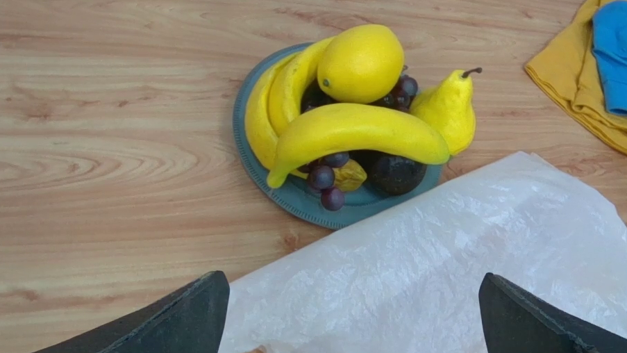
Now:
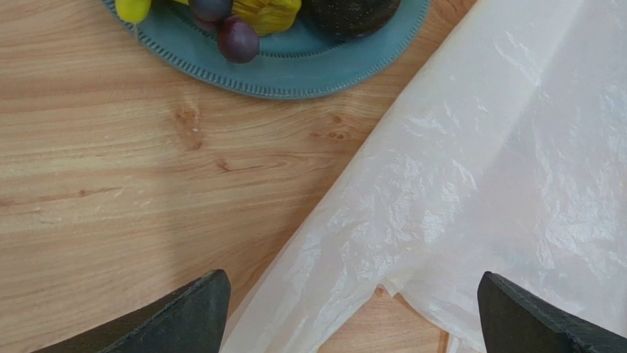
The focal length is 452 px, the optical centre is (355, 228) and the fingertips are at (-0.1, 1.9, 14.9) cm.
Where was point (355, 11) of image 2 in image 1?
[398, 181]
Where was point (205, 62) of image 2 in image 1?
[306, 209]
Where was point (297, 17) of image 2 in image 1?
[362, 184]
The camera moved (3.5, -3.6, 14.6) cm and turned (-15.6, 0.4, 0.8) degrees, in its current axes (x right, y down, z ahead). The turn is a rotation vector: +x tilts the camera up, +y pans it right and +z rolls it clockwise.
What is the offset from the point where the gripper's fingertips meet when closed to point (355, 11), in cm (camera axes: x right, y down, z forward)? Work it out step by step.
Same point in image 1: (398, 181)
Lens distortion: small
Corrected for the turn = (398, 181) rotated by (15.6, -0.4, -0.8) degrees = (396, 49)
Parallax in x = 396 - 355 = 41 px
Pixels from centre = 396 - 355 = 41 px
Depth = (focal length * move right - pixels from centre * move ahead) / parallax = (452 * 3.5 - 41 * 14.6) / 41 = (1582 - 598.6) / 41 = 983.4 / 41 = 24.0 cm
Right of the camera = (x - centre x) * depth / focal length = (355 - 355) * 24.0 / 452 = 0.0 cm
Down from the camera = (y - centre y) * depth / focal length = (11 - 228) * 24.0 / 452 = -11.5 cm
From the fingertips = (right, down, depth) - fingertips = (0.0, -11.5, 24.0) - (-0.1, 1.9, 14.9) = (0.1, -13.4, 9.1) cm
Between the fingers? no
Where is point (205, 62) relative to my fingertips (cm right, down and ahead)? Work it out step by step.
Same point in image 1: (306, 209)
Lens distortion: small
Corrected for the turn = (306, 209) rotated by (15.6, -0.4, -0.8) degrees = (299, 82)
Parallax in x = 299 - 205 = 94 px
Pixels from centre = 299 - 355 = -56 px
Depth = (focal length * move right - pixels from centre * move ahead) / parallax = (452 * 3.5 - (-56) * 14.6) / 94 = (1582 - (-817.6)) / 94 = 2399.6 / 94 = 25.5 cm
Right of the camera = (x - centre x) * depth / focal length = (205 - 355) * 25.5 / 452 = -8.5 cm
Down from the camera = (y - centre y) * depth / focal length = (62 - 228) * 25.5 / 452 = -9.4 cm
From the fingertips = (right, down, depth) - fingertips = (-8.5, -9.4, 25.5) - (-0.1, 1.9, 14.9) = (-8.4, -11.3, 10.6) cm
Between the fingers? no
